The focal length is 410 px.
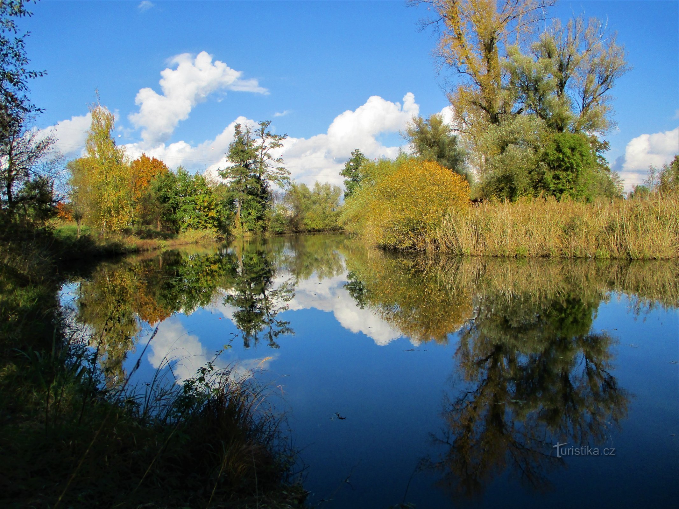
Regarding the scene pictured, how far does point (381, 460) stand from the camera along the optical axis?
12.1 feet

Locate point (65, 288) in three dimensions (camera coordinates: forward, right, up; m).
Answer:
(13.13, -8.69, -1.07)

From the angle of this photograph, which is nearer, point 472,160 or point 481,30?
point 481,30

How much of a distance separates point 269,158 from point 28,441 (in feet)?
167

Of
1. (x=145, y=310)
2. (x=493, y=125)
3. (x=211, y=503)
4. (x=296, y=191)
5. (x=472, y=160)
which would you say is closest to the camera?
(x=211, y=503)

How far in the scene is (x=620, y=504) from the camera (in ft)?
9.89

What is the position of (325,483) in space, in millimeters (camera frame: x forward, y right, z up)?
(3400, -112, -1879)

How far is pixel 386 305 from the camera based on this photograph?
986cm

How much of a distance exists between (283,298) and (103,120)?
2320 centimetres

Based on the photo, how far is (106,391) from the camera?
146 inches

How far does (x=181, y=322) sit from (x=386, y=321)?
14.7 feet

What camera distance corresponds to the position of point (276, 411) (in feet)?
15.4

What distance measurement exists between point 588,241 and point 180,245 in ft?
115

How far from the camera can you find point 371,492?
3270 millimetres

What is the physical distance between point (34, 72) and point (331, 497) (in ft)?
39.2

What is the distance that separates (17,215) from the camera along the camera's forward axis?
1159cm

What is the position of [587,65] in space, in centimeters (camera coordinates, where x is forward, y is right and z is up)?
(2608, 1563, 1193)

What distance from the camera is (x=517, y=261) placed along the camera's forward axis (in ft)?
52.1

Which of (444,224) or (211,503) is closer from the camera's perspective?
(211,503)

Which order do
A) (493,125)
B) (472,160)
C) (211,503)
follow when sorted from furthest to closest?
(472,160) → (493,125) → (211,503)

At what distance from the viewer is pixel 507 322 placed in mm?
7668

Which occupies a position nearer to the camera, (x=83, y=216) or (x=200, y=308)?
(x=200, y=308)

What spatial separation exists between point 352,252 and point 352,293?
1488 cm
